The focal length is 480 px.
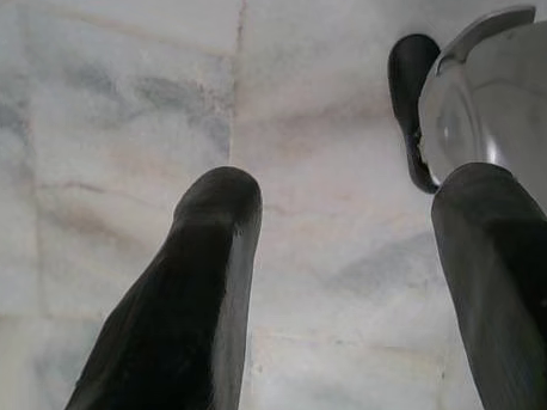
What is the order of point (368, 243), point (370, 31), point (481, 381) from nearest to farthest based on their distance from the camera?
point (481, 381) < point (370, 31) < point (368, 243)

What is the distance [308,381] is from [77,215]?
0.406 meters

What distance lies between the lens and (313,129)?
1.970 ft

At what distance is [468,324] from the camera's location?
8.5 cm

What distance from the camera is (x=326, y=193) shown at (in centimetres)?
62.1

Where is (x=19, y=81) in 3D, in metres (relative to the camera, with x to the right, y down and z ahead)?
(-0.330, -0.161, 0.643)

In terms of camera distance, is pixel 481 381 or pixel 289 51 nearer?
pixel 481 381

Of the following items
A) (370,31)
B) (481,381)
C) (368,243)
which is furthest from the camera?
(368,243)

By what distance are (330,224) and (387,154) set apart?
0.387 feet

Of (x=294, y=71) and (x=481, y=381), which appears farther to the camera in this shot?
(x=294, y=71)

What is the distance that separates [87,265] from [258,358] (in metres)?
0.278

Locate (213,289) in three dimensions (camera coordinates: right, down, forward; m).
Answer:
(-0.008, 0.011, 0.066)

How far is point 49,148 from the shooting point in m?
0.662

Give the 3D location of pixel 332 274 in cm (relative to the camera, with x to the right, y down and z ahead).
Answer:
(8.2, 9.4, 65.4)

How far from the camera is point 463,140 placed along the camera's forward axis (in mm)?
222

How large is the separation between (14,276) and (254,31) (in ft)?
1.616

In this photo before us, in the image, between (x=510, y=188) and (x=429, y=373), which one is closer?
(x=510, y=188)

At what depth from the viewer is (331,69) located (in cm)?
57.5

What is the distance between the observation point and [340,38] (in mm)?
562

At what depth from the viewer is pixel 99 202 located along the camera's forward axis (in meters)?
0.669

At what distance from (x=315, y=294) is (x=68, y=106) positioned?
0.411m

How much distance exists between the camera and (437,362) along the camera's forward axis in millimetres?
673

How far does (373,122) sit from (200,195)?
1.712ft
